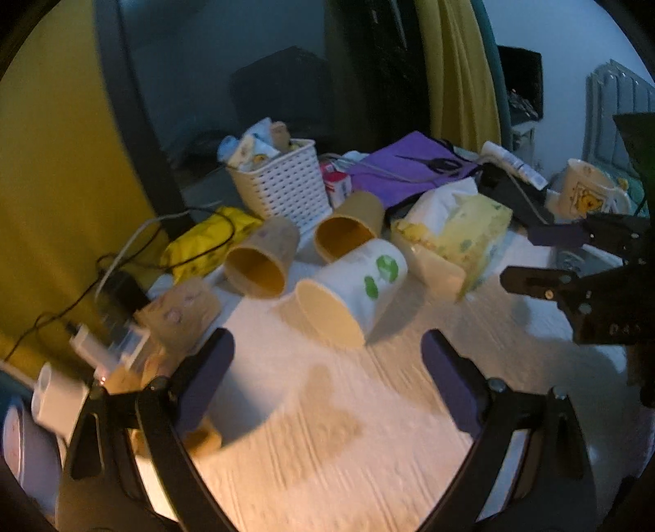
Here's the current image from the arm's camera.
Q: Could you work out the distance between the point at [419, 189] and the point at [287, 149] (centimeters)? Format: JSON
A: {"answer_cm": 18.8}
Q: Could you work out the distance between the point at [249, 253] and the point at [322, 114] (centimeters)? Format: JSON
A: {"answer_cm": 65.8}
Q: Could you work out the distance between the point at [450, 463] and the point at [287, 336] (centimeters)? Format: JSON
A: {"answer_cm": 18.3}
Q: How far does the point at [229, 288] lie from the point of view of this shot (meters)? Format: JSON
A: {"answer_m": 0.303}
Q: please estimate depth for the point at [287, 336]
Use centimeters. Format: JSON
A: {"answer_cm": 23.4}
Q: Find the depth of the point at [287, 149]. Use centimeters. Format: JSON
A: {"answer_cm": 30.6}
